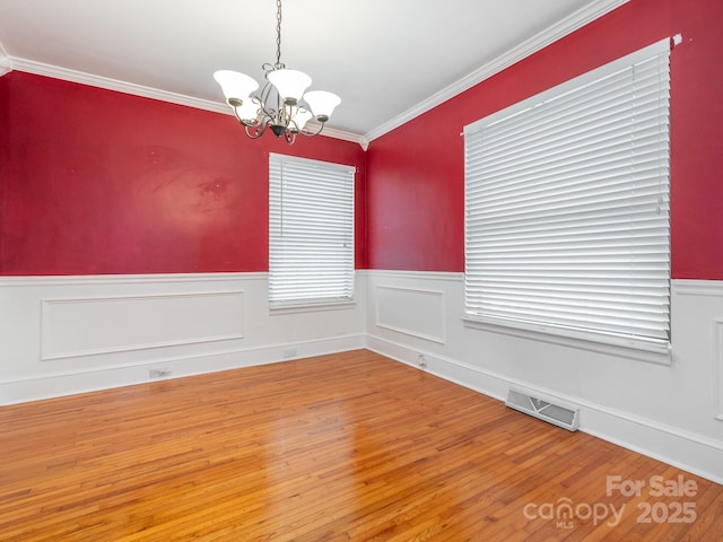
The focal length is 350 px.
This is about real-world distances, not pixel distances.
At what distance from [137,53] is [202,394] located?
2956 mm

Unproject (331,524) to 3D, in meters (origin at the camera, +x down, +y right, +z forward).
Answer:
(1.16, -0.14, 1.61)

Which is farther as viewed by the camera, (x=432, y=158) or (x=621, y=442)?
(x=432, y=158)

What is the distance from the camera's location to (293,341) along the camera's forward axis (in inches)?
172

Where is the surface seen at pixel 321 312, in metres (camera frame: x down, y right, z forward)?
(0.54, -0.52, 4.58)

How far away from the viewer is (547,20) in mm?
2529

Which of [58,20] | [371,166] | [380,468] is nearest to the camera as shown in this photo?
[380,468]

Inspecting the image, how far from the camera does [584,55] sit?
97.7 inches

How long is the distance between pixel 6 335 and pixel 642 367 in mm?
4828

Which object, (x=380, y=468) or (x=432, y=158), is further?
(x=432, y=158)

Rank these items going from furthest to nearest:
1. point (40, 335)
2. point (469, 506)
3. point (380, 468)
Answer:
point (40, 335)
point (380, 468)
point (469, 506)

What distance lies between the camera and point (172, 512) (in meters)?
1.70

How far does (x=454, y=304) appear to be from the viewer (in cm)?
354

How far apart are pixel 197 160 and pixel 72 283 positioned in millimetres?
1664

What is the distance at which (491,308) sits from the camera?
317cm

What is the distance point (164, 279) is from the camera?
3.62 metres

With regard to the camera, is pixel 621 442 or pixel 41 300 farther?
pixel 41 300

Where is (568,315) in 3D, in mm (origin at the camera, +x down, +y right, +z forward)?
(328, 1525, 2594)

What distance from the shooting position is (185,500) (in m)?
1.78

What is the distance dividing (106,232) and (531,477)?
3965mm

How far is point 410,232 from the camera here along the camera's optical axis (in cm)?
411

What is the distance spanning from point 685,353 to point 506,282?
124 centimetres

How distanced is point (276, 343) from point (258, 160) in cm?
217
